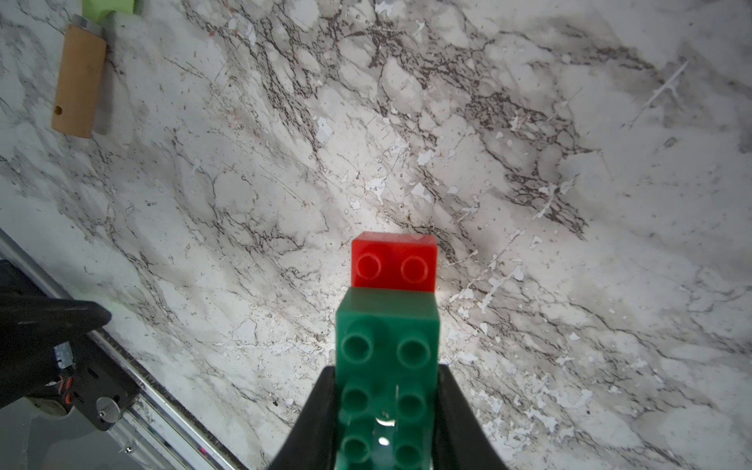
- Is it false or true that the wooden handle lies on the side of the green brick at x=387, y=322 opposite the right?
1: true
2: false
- 1: true
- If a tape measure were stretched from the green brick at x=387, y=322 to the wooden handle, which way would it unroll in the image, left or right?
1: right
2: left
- 2: left
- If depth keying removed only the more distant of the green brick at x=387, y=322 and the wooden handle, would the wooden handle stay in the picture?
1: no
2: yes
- 1: no
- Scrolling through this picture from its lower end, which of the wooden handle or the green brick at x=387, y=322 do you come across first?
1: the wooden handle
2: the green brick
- 2: the green brick
